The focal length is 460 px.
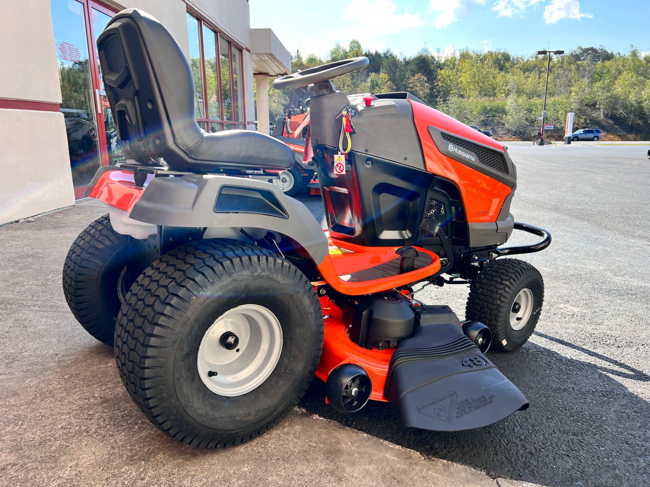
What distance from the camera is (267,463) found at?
1675 millimetres

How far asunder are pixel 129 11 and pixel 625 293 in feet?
12.9

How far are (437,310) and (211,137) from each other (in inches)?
52.2

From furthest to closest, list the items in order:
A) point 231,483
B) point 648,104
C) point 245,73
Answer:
point 648,104 → point 245,73 → point 231,483

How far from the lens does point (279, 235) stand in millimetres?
2064

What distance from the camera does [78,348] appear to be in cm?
253

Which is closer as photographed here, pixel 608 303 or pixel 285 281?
pixel 285 281

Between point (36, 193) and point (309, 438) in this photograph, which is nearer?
point (309, 438)

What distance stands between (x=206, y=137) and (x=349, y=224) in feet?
3.67

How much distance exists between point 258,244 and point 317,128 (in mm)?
837

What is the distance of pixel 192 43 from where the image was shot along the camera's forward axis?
1109 cm

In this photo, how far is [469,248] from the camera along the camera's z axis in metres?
2.85

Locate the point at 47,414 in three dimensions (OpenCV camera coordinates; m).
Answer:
(-1.15, 0.71, 1.92)

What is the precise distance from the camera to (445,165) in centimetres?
254

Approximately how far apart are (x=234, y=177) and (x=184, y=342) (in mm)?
601

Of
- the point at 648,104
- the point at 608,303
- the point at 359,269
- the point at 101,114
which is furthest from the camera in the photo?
the point at 648,104

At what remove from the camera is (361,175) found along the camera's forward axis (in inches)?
95.3

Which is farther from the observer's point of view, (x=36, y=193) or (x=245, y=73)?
(x=245, y=73)

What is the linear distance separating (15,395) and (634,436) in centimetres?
267

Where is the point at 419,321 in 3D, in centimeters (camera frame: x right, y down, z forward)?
(45, 37, 220)

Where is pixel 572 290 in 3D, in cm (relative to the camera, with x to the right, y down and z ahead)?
(203, 39, 379)

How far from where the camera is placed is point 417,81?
250 ft

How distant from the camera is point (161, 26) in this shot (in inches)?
64.5
